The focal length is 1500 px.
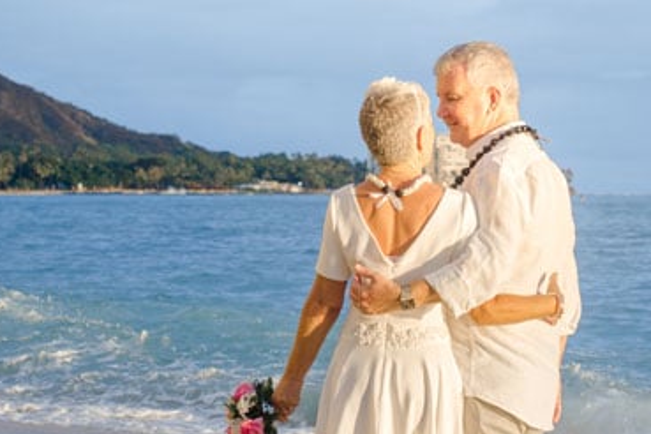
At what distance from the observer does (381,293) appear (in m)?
4.46

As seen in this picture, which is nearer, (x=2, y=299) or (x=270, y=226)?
(x=2, y=299)

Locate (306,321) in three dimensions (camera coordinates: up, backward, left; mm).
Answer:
(-334, -4749, 62)

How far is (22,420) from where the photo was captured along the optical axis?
13646mm

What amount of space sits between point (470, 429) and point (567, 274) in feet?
2.00

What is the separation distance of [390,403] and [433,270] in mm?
422

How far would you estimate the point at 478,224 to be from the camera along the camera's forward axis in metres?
4.55

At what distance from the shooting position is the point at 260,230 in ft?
206

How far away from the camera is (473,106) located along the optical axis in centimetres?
472

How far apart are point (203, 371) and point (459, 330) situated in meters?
12.4

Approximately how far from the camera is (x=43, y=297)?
79.7ft

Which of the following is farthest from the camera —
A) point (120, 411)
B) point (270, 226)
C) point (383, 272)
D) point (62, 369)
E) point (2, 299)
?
point (270, 226)

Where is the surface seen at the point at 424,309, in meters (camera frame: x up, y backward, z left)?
(-0.28, -4.55, -0.30)

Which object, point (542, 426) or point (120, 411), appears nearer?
point (542, 426)

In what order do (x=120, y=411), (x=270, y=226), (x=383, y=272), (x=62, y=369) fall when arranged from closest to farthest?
(x=383, y=272)
(x=120, y=411)
(x=62, y=369)
(x=270, y=226)

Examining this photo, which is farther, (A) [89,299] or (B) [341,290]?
(A) [89,299]

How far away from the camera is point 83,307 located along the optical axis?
2342 cm

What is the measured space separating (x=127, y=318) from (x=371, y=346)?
17.7 metres

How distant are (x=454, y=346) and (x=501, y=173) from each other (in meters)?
0.58

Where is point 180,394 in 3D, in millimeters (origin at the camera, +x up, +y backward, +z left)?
(-1855, -15561, 1513)

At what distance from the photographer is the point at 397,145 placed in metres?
4.55

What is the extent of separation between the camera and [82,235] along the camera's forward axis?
183 ft

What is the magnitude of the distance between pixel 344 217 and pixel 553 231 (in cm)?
65
